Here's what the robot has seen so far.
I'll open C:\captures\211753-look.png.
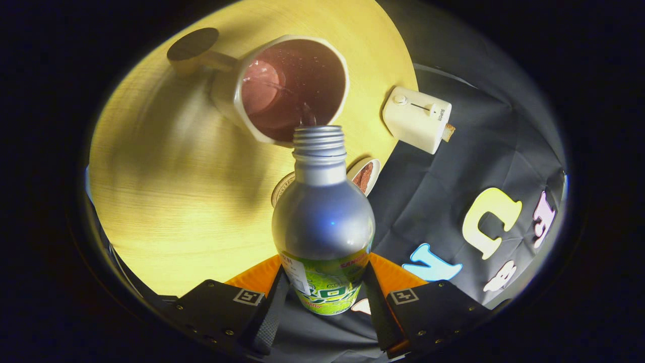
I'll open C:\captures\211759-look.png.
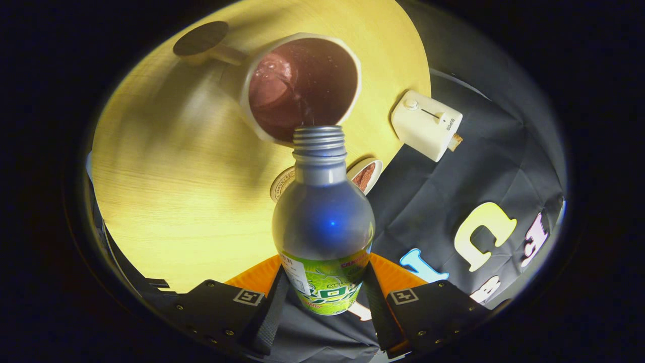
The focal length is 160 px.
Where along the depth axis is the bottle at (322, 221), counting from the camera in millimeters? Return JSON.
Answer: {"value_mm": 78}
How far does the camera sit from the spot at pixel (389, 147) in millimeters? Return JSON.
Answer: {"value_mm": 551}
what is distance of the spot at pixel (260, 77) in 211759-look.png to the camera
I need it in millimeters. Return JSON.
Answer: {"value_mm": 135}
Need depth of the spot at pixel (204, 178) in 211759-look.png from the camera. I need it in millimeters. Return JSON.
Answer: {"value_mm": 187}
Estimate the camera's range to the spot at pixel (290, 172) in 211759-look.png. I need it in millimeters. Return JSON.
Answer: {"value_mm": 306}
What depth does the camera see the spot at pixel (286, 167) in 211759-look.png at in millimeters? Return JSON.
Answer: {"value_mm": 290}
